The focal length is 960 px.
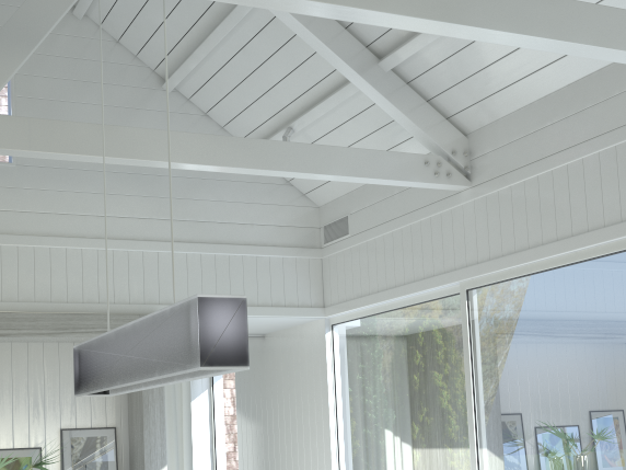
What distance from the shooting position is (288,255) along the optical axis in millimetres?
9011

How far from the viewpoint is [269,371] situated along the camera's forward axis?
10076mm

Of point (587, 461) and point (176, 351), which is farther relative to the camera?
point (587, 461)

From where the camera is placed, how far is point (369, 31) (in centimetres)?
693

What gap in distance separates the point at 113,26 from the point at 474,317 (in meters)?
4.01

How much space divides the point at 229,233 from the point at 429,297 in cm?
206

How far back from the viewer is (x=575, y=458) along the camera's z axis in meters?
6.15

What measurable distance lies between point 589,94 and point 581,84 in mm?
102

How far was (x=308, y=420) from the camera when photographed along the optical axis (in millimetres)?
9266

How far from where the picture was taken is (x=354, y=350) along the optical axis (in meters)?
8.71

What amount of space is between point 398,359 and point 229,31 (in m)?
2.97

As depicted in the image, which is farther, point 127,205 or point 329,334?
point 329,334

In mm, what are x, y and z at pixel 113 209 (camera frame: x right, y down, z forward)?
(-1727, -220, 8312)

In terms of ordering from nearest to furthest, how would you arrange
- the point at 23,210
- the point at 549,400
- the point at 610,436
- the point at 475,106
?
the point at 610,436 < the point at 549,400 < the point at 475,106 < the point at 23,210

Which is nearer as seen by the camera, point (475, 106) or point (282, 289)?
point (475, 106)

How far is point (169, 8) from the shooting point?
7.87m

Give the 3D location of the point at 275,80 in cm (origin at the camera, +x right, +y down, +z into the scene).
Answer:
(-31, -123, 796)

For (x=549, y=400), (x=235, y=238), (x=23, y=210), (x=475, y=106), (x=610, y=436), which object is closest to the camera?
(x=610, y=436)

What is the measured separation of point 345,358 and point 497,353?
2.22 m

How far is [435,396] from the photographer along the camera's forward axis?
7582 millimetres

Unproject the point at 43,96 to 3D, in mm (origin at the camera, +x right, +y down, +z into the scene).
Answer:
(-2296, -1172, 8231)

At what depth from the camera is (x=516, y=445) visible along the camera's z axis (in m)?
6.64

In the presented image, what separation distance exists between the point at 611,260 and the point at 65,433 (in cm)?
467
